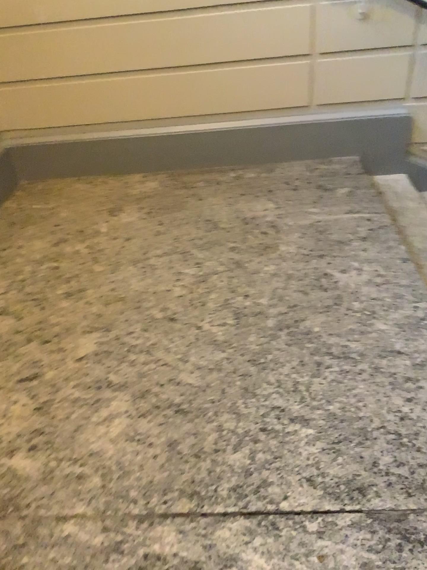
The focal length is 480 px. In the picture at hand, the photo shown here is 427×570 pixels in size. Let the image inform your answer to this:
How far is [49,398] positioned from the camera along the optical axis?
177cm

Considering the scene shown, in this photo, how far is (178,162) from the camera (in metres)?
3.25

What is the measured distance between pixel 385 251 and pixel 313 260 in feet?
1.13

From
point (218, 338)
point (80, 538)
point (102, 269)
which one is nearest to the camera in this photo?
point (80, 538)

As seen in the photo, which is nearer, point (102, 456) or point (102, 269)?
point (102, 456)

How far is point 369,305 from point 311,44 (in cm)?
172

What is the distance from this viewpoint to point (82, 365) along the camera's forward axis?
1.89 m

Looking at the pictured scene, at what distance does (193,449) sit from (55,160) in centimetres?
242

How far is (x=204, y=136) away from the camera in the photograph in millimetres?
3152

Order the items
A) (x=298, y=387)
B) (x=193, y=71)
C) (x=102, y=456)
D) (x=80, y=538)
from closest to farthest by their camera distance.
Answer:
(x=80, y=538), (x=102, y=456), (x=298, y=387), (x=193, y=71)

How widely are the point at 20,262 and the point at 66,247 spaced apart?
0.83 ft

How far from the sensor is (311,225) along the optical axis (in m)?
2.56

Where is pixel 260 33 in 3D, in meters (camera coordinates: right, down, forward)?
(0.28, -1.44, 2.80)

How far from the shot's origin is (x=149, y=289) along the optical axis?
2236mm

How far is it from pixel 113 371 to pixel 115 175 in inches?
71.8

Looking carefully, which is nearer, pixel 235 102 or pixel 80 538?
pixel 80 538

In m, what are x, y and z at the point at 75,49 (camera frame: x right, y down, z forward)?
(-0.83, -1.39, 2.88)

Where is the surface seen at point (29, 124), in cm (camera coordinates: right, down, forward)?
(-122, -102, 316)

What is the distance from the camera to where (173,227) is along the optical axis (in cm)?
268

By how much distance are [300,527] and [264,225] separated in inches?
63.8

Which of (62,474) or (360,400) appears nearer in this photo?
(62,474)

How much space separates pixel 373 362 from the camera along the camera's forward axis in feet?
5.75

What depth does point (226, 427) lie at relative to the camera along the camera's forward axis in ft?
5.23
